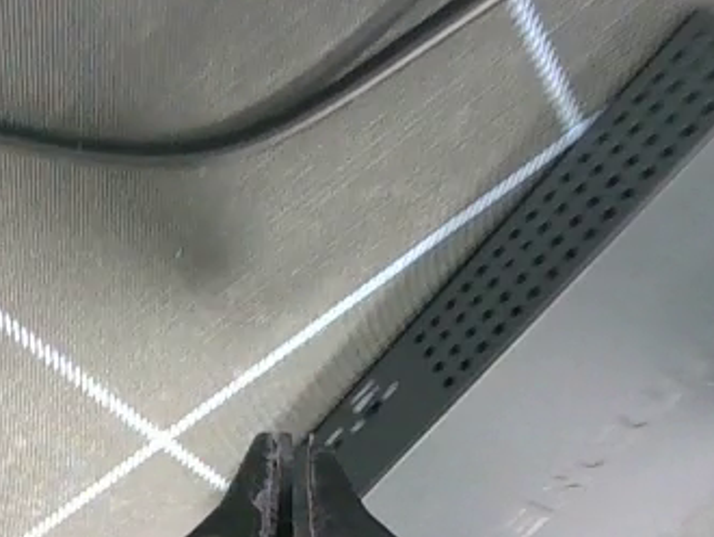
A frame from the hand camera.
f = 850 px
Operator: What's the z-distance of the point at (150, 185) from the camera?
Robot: approx. 5.9 in
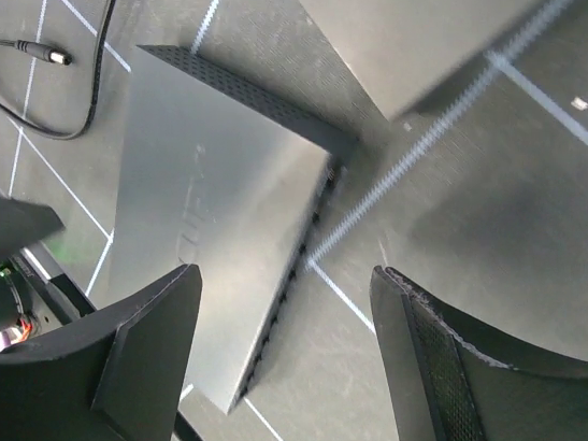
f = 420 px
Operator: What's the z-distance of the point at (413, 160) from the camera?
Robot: approx. 6.1 in
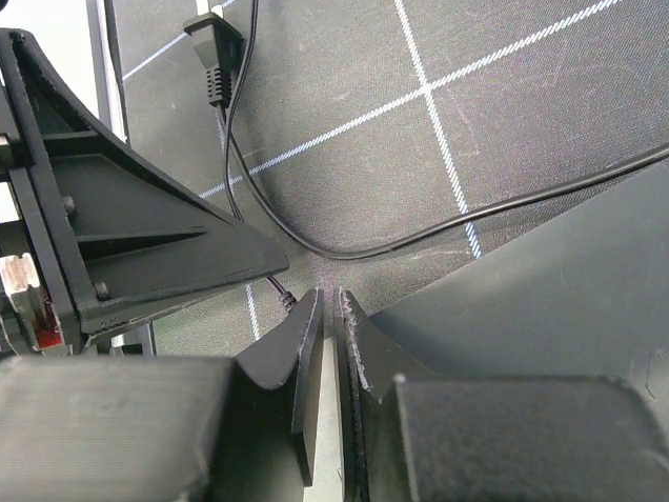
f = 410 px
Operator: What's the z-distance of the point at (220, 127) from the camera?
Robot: approx. 8.8 in
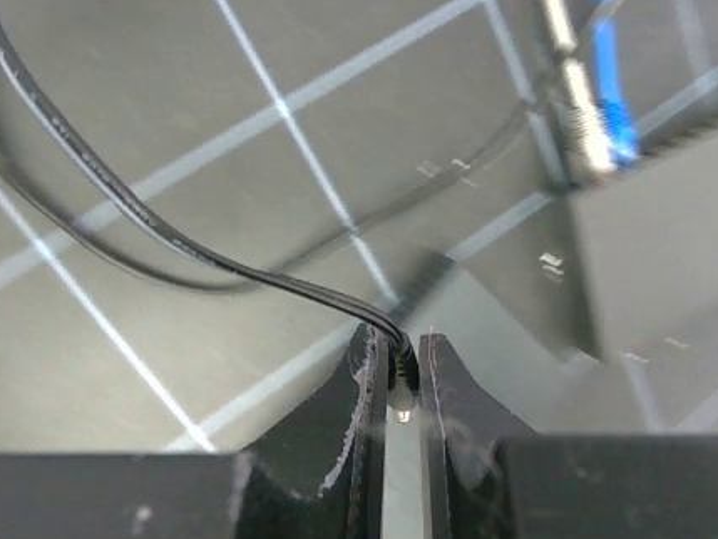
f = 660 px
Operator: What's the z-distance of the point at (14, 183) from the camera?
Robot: approx. 9.9 in
